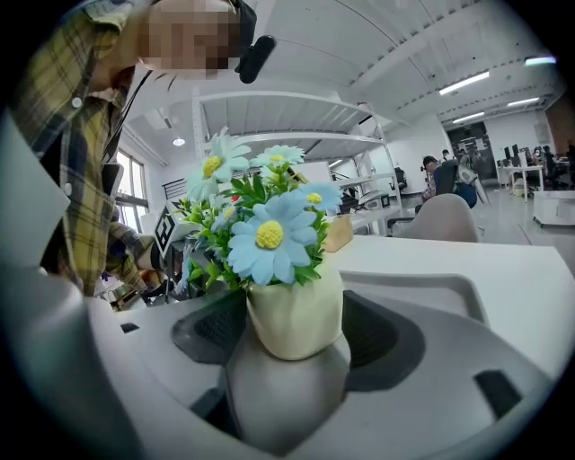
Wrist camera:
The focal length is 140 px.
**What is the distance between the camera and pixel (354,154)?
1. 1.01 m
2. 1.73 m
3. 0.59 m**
2

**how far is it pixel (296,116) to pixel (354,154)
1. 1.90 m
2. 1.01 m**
2

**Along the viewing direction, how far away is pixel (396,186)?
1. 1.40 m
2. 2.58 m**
1

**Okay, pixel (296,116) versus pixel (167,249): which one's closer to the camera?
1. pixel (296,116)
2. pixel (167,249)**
2

